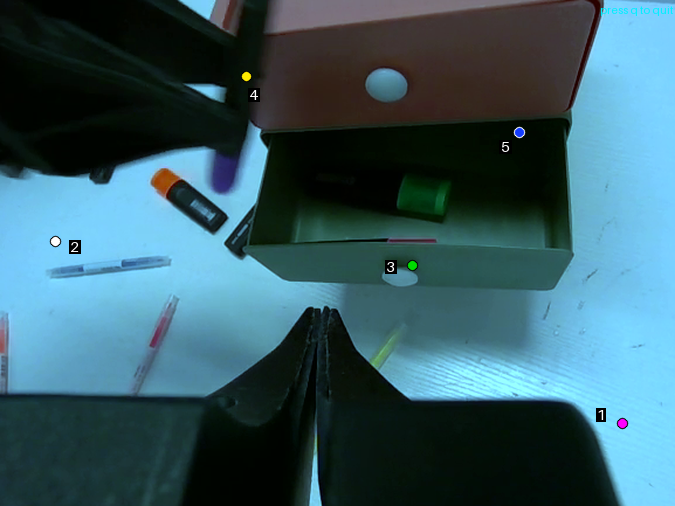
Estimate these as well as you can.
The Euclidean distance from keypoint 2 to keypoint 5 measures 19.8 inches.
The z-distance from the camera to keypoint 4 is 6.5 inches.
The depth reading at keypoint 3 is 10.6 inches.
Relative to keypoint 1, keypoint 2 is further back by 8.8 inches.
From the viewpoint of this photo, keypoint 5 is 12.1 inches away.
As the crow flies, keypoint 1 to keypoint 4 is 12.6 inches.
